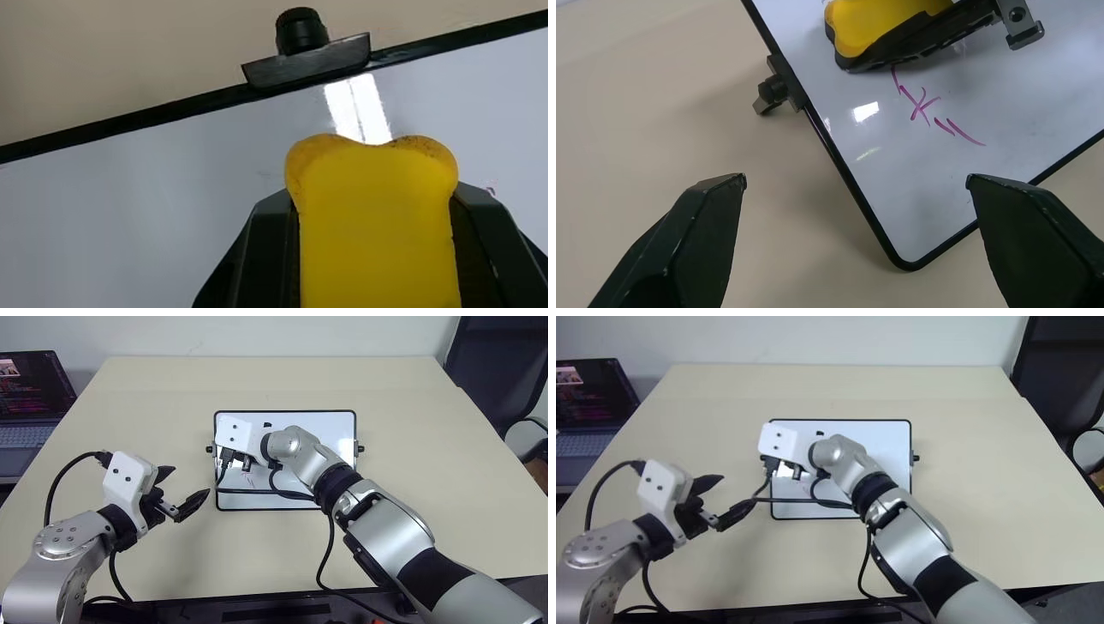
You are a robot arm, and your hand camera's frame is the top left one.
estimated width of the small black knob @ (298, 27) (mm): 12
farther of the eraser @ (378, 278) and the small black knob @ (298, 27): small black knob
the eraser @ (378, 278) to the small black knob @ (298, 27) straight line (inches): 2.6
